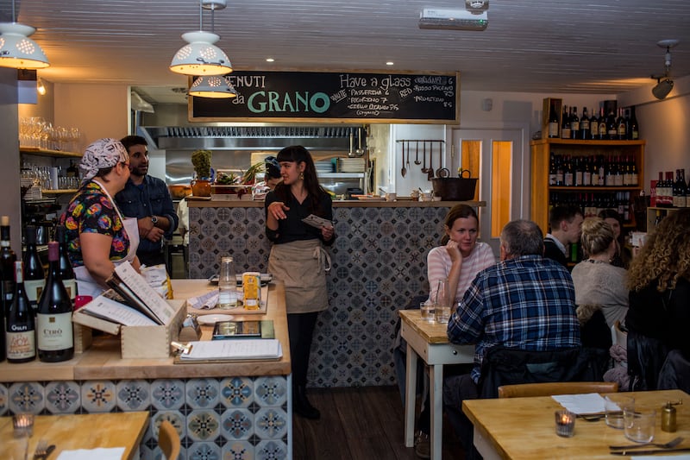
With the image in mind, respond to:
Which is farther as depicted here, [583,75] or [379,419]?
[583,75]

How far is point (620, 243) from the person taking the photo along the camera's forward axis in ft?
20.6

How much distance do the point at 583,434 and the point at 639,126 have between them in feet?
19.8

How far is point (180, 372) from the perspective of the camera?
214 centimetres

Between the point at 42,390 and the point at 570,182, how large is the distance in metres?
6.07

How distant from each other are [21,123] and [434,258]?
4.08 metres

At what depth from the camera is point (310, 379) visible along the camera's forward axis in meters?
5.16

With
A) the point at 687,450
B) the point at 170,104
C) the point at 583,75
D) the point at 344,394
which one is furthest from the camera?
the point at 170,104

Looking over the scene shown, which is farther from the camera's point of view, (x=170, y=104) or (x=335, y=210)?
(x=170, y=104)

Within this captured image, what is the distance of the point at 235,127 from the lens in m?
9.77

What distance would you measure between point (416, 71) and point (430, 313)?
3.22 metres

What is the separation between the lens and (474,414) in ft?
6.99

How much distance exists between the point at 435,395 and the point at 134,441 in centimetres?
184

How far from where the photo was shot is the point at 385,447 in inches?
154

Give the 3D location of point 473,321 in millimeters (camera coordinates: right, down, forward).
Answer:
(559, 396, 2854)

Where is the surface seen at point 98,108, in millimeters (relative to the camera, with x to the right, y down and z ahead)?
(-2667, -1317, 7133)

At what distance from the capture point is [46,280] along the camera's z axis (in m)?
2.24

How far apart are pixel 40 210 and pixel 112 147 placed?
12.3 ft

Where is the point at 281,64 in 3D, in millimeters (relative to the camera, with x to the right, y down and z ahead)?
(-565, -1475, 5867)

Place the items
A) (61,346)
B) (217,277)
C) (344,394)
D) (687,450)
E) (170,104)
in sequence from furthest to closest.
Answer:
(170,104), (344,394), (217,277), (61,346), (687,450)

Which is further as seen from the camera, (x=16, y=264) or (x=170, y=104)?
(x=170, y=104)

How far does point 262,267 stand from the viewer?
5066mm

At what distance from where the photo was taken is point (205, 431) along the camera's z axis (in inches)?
86.2
